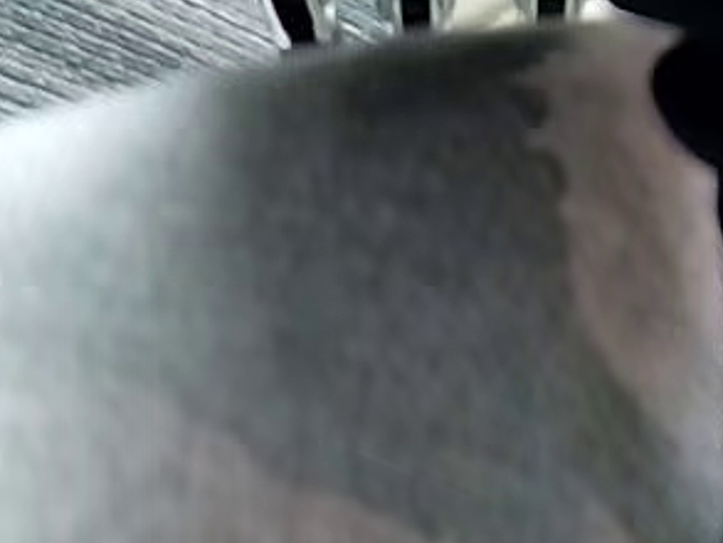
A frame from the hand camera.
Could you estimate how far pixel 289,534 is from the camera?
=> 11.2 centimeters
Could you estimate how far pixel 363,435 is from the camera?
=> 11.5 centimeters
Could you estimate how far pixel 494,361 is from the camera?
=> 11.5 centimeters
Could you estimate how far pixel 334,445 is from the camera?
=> 11.6 centimeters
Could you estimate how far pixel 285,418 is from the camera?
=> 11.9 centimeters
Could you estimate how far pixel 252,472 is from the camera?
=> 11.7 centimeters
